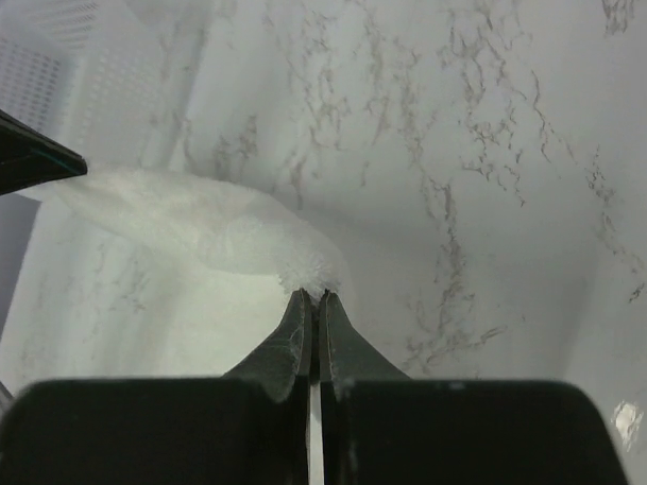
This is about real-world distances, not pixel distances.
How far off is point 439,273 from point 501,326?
0.057 m

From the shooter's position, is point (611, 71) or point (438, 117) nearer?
point (611, 71)

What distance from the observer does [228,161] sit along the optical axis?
1.477 feet

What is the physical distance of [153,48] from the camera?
1.857ft

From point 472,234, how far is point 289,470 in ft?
0.878

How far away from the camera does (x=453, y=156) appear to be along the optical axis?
31.7 cm

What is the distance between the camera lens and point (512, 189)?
0.290 m

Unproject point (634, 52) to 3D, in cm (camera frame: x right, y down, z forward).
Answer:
(19.8, -12.1, 26.3)

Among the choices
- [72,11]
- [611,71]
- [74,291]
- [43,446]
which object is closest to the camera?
[43,446]

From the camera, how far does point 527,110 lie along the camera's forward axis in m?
0.293

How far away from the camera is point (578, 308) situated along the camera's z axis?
0.848 ft

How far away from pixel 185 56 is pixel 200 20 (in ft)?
0.157

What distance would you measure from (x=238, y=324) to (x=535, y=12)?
359 millimetres

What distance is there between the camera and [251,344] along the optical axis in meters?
0.393

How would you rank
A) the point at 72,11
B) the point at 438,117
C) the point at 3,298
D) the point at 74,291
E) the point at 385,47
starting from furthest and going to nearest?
the point at 3,298, the point at 72,11, the point at 74,291, the point at 385,47, the point at 438,117

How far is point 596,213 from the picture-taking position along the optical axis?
0.856ft

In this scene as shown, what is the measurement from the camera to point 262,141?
42.7 cm

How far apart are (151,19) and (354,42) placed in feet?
1.176

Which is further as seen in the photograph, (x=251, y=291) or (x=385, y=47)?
(x=251, y=291)

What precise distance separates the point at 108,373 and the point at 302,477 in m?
0.530

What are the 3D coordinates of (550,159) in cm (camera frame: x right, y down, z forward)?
(15.4, -5.6, 28.0)

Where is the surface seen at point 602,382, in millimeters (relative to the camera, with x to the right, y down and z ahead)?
(167, 84, 246)
